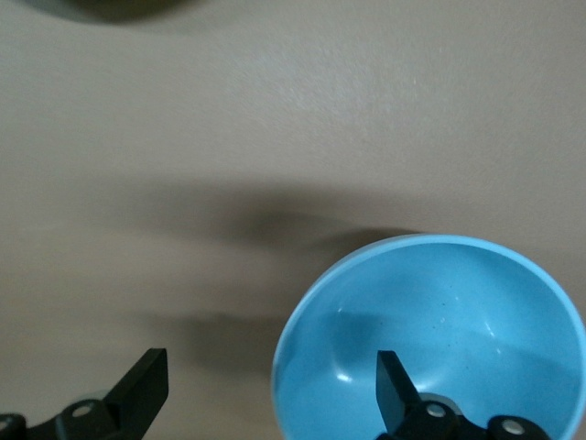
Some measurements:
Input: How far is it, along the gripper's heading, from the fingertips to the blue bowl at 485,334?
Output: 2.0 cm
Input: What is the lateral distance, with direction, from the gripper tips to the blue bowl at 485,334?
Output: 10.9 cm to the right
